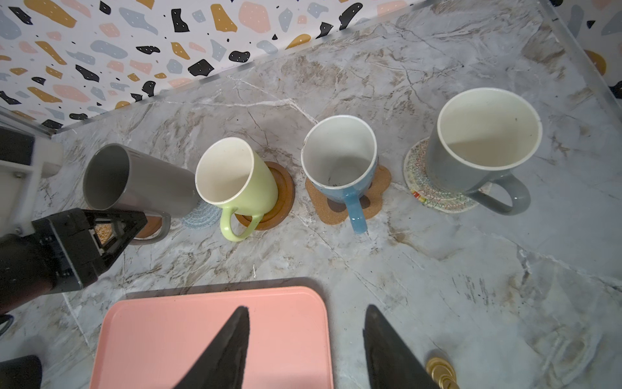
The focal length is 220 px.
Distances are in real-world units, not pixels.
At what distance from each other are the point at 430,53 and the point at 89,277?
52.2 centimetres

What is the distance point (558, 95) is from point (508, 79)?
5.9cm

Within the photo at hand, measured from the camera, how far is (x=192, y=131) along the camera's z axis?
46.2 centimetres

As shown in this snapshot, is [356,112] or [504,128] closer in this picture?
[504,128]

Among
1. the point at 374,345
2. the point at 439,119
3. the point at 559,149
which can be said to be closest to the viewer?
the point at 374,345

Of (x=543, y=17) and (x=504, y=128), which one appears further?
(x=543, y=17)

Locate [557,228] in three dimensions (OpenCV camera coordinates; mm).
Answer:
(288, 39, 249)

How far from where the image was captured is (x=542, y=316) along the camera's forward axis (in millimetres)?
231

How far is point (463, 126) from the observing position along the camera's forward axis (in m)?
0.249

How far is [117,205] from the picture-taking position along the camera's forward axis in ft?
0.846

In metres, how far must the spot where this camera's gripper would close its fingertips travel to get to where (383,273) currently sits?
0.220

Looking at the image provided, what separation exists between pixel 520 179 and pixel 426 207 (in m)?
0.115

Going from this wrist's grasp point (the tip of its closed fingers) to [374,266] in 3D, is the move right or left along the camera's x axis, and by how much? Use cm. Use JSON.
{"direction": "right", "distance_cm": 9.1}

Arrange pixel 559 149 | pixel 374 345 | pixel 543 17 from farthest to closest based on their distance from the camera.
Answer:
pixel 543 17
pixel 559 149
pixel 374 345

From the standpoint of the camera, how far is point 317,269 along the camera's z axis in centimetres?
30.8

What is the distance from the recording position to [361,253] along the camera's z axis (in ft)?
0.978

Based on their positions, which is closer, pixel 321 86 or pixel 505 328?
pixel 505 328

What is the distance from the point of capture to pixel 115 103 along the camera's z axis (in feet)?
1.897

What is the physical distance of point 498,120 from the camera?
22.4 cm

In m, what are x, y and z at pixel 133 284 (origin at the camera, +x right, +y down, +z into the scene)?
(-0.305, 0.152, 0.385)

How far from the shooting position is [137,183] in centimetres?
26.2

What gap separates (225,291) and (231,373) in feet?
0.957

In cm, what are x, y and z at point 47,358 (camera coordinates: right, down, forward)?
(-46.0, 27.5, 38.8)

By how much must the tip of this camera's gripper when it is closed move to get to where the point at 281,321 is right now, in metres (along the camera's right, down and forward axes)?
(-0.033, 0.113, 0.203)

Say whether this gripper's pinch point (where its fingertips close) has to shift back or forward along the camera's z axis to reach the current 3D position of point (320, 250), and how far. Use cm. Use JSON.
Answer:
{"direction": "forward", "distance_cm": 22.0}

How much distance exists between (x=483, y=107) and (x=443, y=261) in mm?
168

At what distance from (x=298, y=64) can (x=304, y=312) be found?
1.360ft
